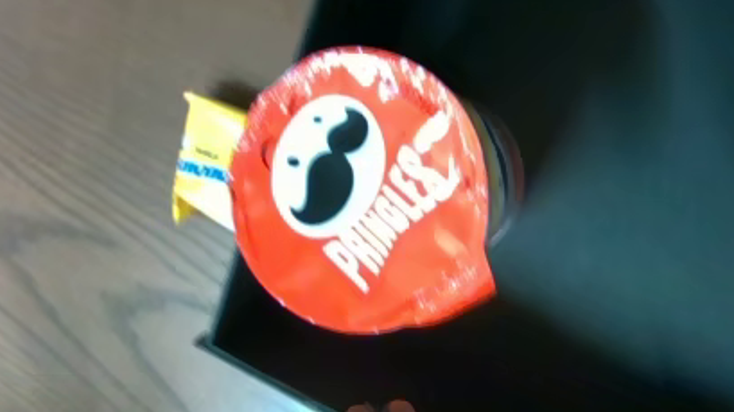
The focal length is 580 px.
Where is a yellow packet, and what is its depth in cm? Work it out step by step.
Position in the image: (216, 120)
Edge pixels: (202, 212), (215, 102)
Apparent size = sqrt((215 - 202)^2 + (212 - 102)^2) = 111 px
Actual size: about 4.8 cm
Depth = focal length * actual size / apparent size = 580 * 4.8 / 111 = 25.1 cm
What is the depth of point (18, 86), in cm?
31.4
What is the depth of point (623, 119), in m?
0.21
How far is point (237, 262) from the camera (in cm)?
18.5
